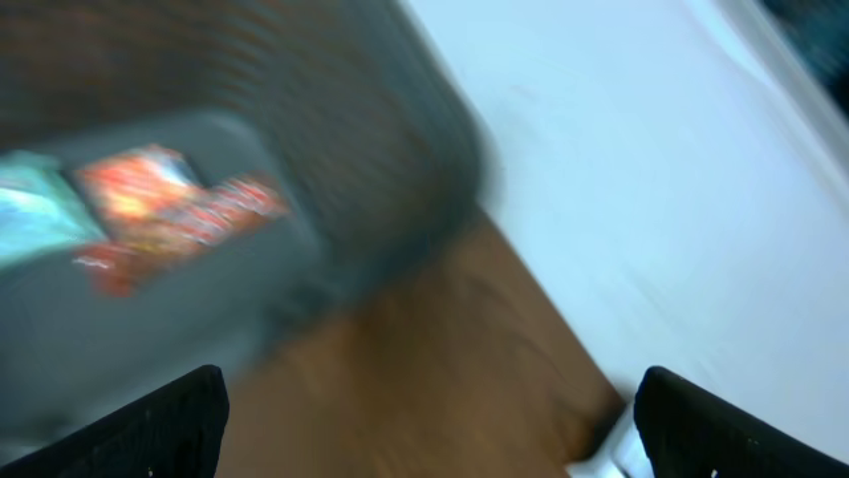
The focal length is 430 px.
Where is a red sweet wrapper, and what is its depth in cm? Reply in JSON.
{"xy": [243, 203], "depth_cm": 43.8}
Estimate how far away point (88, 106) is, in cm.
37.1
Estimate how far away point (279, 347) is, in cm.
45.1
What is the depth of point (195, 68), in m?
0.404
